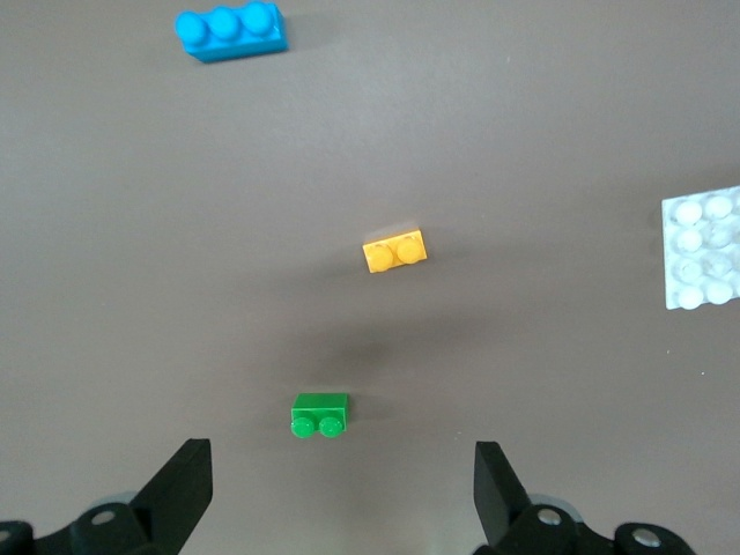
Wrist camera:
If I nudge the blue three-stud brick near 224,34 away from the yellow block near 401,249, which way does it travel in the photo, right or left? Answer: left
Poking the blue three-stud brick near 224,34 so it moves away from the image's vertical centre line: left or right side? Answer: right
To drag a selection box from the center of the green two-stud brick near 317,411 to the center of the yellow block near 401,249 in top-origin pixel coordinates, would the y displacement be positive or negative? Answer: negative
